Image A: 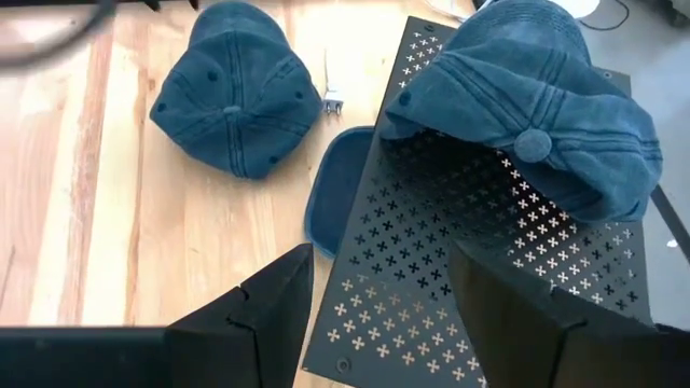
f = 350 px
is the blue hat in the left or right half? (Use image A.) right
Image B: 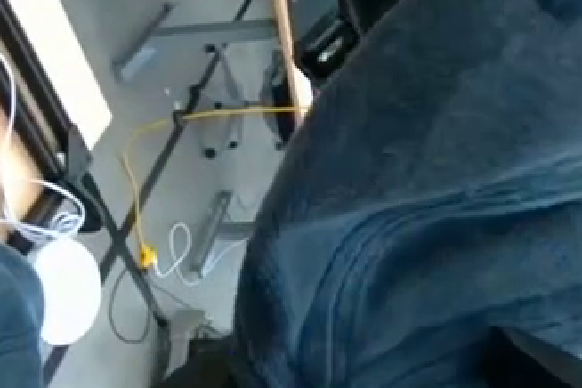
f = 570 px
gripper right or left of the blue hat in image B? left
